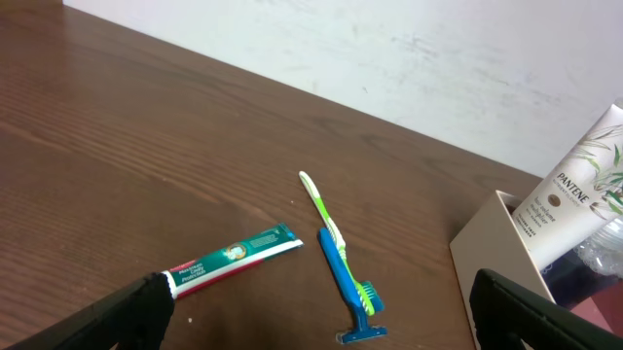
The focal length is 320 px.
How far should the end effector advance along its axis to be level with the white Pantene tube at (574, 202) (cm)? 14.4 cm.
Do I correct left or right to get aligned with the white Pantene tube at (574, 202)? Right.
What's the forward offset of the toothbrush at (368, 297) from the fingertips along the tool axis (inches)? 5.1 in.
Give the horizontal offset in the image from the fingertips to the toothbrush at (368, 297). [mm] Right by 47 mm.
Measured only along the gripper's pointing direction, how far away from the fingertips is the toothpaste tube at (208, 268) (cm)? 11.3 cm.
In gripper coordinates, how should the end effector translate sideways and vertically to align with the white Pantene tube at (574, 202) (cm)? Right by 20.8 cm / down by 5.6 cm.
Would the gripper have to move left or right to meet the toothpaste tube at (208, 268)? Left.
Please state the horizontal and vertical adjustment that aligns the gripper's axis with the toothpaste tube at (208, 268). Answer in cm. Left by 8.0 cm / down by 9.6 cm.
